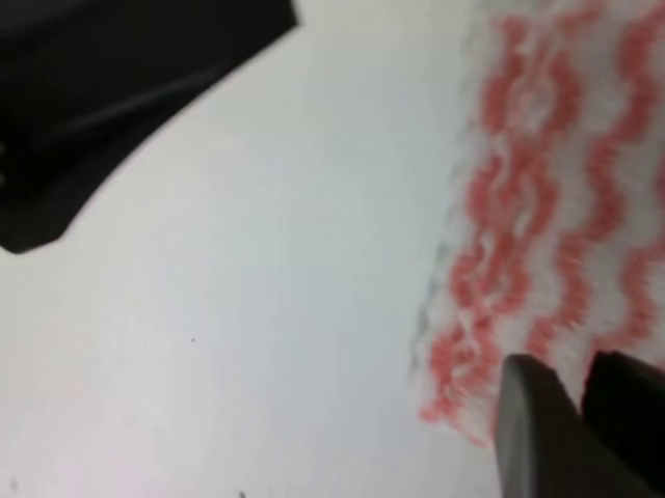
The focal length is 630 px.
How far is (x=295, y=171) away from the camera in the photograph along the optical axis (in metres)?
0.202

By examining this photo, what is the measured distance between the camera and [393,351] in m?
0.190

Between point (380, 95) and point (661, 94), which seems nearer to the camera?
point (661, 94)

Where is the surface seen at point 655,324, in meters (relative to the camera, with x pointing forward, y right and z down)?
(0.141, 0.074, 0.012)

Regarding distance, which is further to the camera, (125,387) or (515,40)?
(125,387)

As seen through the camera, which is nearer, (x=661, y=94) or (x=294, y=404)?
(x=661, y=94)

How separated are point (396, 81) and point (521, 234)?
5.4cm

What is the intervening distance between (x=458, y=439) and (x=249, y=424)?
8.8cm

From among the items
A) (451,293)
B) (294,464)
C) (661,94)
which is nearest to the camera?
(661,94)

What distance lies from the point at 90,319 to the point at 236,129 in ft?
0.436

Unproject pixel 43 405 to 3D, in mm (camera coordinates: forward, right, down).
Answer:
(342, -149, 73)

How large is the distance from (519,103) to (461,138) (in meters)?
0.017

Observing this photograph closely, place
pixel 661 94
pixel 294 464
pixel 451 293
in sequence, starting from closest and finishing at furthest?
pixel 661 94, pixel 451 293, pixel 294 464

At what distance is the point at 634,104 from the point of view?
0.447ft

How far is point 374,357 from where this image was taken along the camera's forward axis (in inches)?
7.69

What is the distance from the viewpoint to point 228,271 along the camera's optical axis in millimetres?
230

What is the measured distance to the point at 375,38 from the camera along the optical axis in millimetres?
175

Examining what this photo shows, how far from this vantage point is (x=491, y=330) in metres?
0.166

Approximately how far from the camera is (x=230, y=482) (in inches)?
9.91

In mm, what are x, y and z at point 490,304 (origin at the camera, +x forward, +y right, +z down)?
(165, 44, 9)

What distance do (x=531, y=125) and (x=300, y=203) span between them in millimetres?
78

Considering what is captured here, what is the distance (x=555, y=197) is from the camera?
0.494 feet

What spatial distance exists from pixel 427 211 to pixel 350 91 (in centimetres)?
4.2
